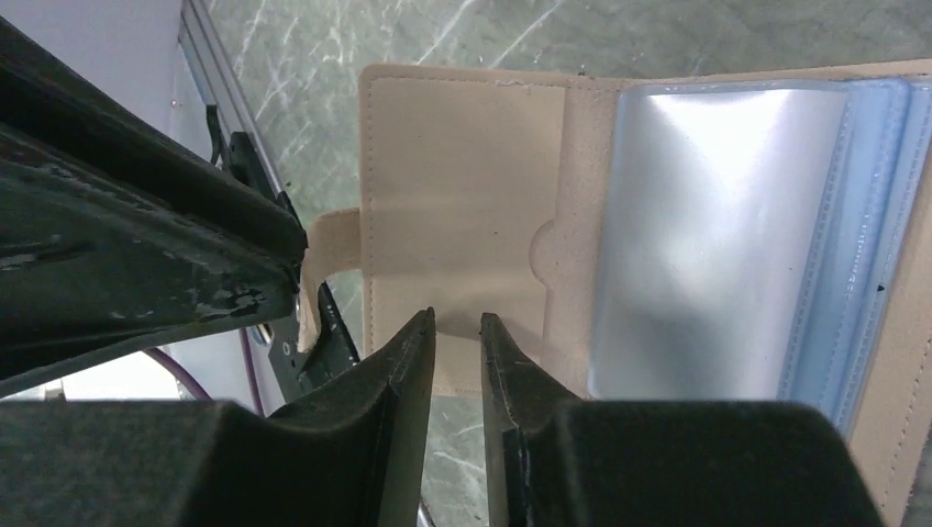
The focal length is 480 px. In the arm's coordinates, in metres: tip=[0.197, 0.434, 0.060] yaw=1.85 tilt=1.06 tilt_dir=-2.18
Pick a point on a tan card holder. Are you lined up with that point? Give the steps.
Tan card holder: at (467, 236)
Where the gripper would land, going straight down: (459, 320)
Error right in the picture ≈ 0.002 m
Error up in the picture ≈ 0.026 m
Picture right, in the arm's axes = (cos(yaw), sin(yaw)) = (cos(1.85), sin(1.85)) = (-0.276, 0.961)
Picture up, in the arm's axes = (-sin(yaw), cos(yaw)) = (-0.961, -0.276)
Move = error right × picture right + error up × picture up = 0.002 × (-0.276, 0.961) + 0.026 × (-0.961, -0.276) = (-0.026, -0.005) m
Target = tip + move = (0.197, 0.434) + (-0.026, -0.005) = (0.171, 0.429) m
Length of the move = √((-0.026)² + (-0.005)²) = 0.026 m
Lined up (within 0.02 m)? 0.026 ≥ 0.02, so no
